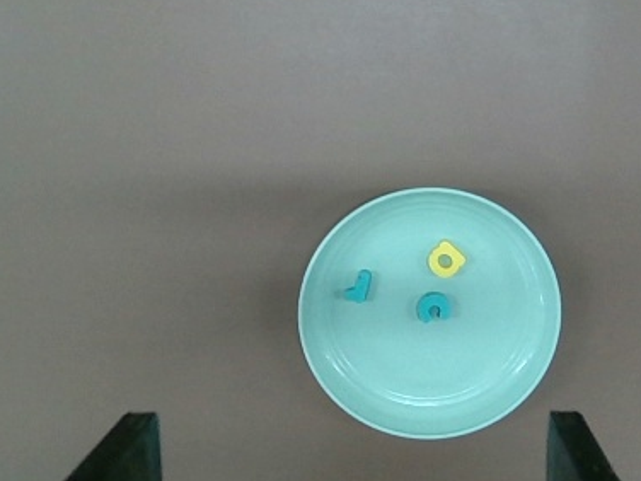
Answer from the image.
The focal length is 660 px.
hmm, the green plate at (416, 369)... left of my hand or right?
right

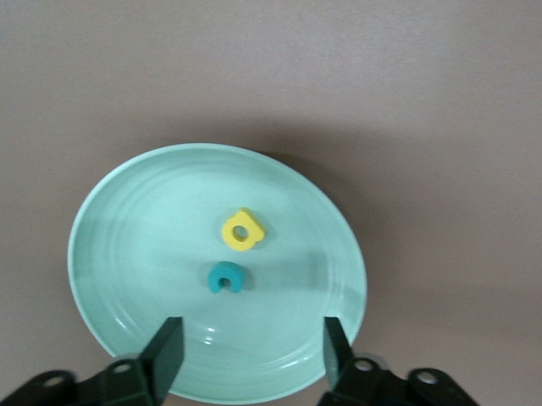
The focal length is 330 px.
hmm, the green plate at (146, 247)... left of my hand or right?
left

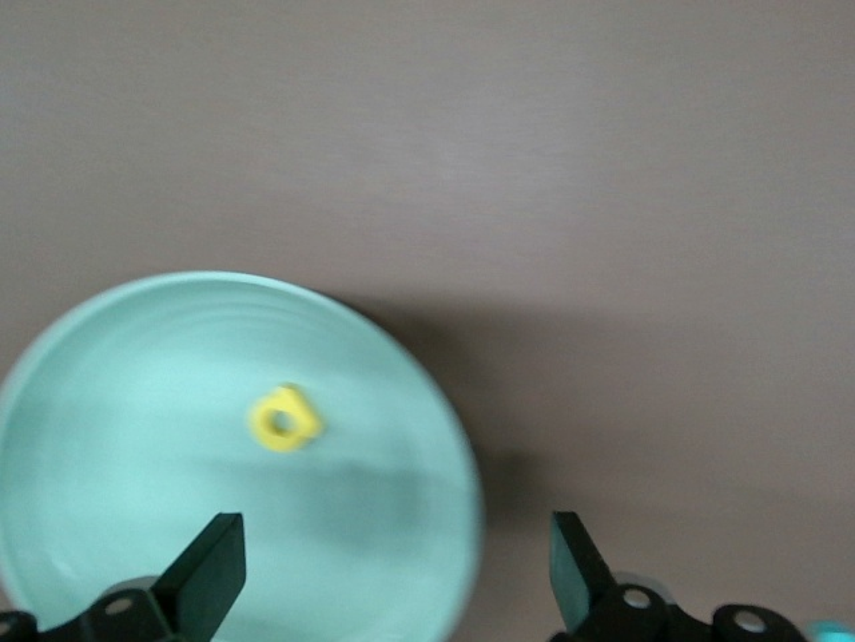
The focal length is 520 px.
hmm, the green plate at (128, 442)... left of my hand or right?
left

